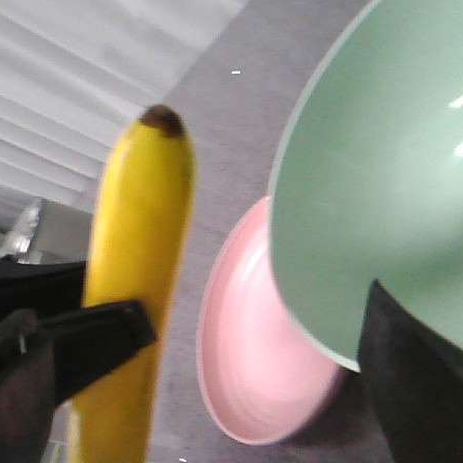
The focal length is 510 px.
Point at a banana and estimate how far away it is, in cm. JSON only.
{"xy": [146, 191], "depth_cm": 20.2}
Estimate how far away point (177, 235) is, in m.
0.217
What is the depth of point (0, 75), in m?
1.009
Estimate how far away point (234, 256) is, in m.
0.475
